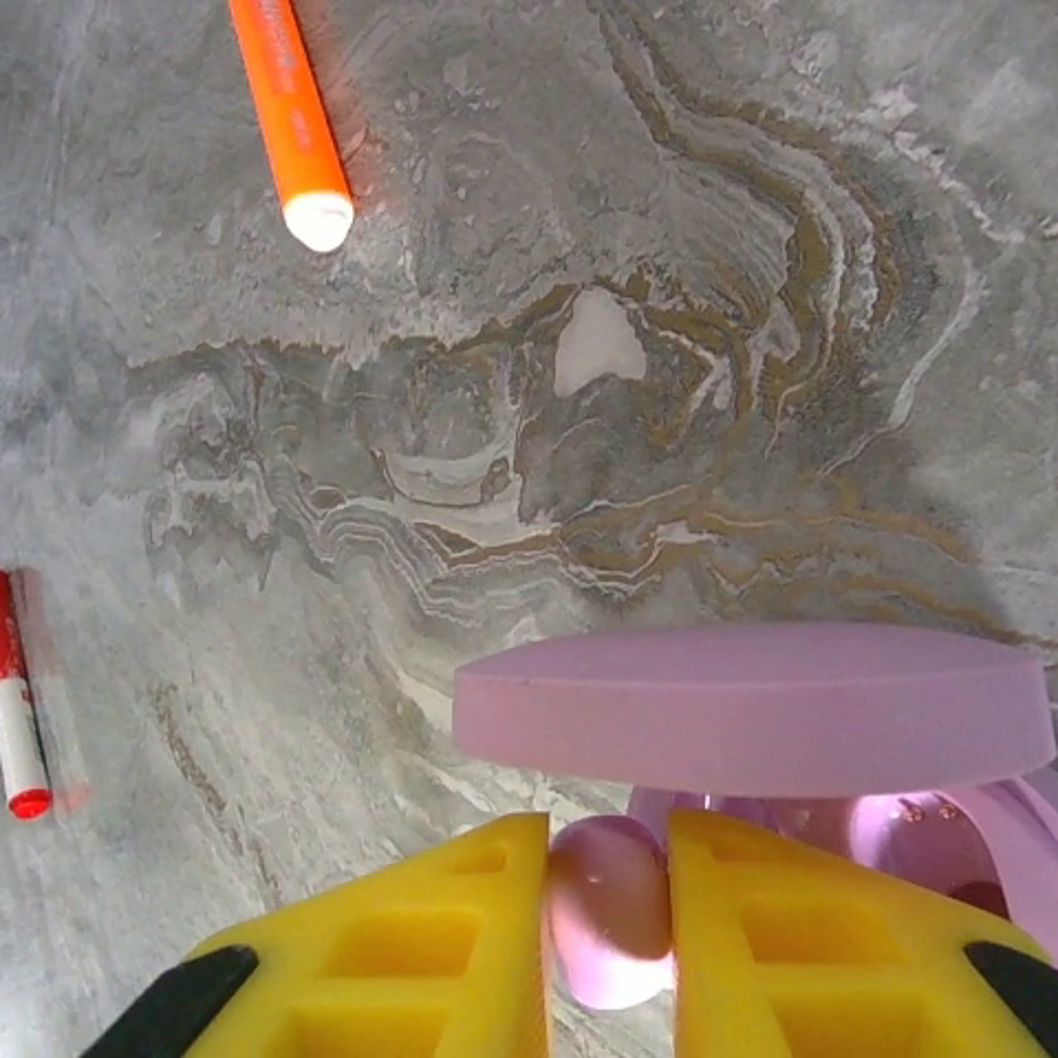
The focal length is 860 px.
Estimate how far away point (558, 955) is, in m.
0.086
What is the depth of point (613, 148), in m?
0.144
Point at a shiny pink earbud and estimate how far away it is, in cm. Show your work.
Pixel: (605, 918)
Edge pixels: (602, 815), (615, 1011)
Span in the image = √((615 - 602)² + (1011 - 815)²) = 196 px
True span ≈ 1.9 cm
Depth = focal length · true span / span in the image = 860 · 1.9 / 196 = 8.3 cm
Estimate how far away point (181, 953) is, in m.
0.267
